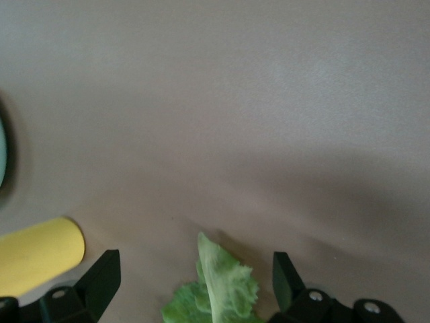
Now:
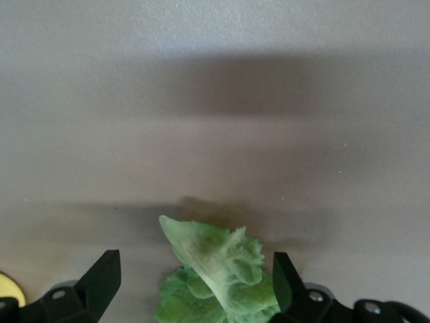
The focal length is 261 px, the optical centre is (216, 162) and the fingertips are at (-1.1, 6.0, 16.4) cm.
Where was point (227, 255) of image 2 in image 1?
[231, 283]
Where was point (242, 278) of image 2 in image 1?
[235, 308]
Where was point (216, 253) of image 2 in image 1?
[225, 276]
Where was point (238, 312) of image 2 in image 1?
out of view
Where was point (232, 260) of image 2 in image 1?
[233, 288]
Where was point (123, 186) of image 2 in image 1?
[183, 205]
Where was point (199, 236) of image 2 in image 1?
[218, 258]
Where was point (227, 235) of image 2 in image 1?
[237, 266]
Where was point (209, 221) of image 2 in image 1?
[229, 252]
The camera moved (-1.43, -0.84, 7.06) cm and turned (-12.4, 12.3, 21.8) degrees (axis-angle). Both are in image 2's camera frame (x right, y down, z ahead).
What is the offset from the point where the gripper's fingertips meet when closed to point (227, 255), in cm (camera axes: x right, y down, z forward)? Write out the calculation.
In image 1: (231, 283)
Lens distortion: small
Without the rotation = (231, 283) rotated by (12.4, -12.3, -21.8) degrees = (207, 218)
Parallax in y = 218 - 255 = -37 px
Pixels from centre = 218 - 162 = 56 px
Depth = (focal length * move down - pixels from centre * move ahead) / parallax = (261 * (-0.84) - 56 * 7.06) / (-37) = (-219.24 - 395.36) / (-37) = -614.6 / (-37) = 16.6 cm
Right of the camera = (x - centre x) * depth / focal length = (227 - 216) * 16.6 / 261 = 0.7 cm
Down from the camera = (y - centre y) * depth / focal length = (255 - 162) * 16.6 / 261 = 5.9 cm
Offset = (right, down, depth) - fingertips = (0.7, 5.9, 16.6) - (-1.1, 6.0, 16.4) = (1.8, -0.1, 0.2) cm
Between the fingers? yes
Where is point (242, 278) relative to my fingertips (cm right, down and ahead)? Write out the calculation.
In image 1: (235, 308)
Lens distortion: small
Without the rotation = (235, 308) rotated by (12.4, -12.3, -21.8) degrees = (219, 235)
Parallax in y = 235 - 278 = -43 px
Pixels from centre = 235 - 162 = 73 px
Depth = (focal length * move down - pixels from centre * move ahead) / parallax = (261 * (-0.84) - 73 * 7.06) / (-43) = (-219.24 - 515.38) / (-43) = -734.62 / (-43) = 17.1 cm
Right of the camera = (x - centre x) * depth / focal length = (242 - 216) * 17.1 / 261 = 1.7 cm
Down from the camera = (y - centre y) * depth / focal length = (278 - 162) * 17.1 / 261 = 7.6 cm
Offset = (right, down, depth) - fingertips = (1.7, 7.6, 17.1) - (-1.1, 6.0, 16.4) = (2.8, 1.6, 0.7) cm
Between the fingers? maybe
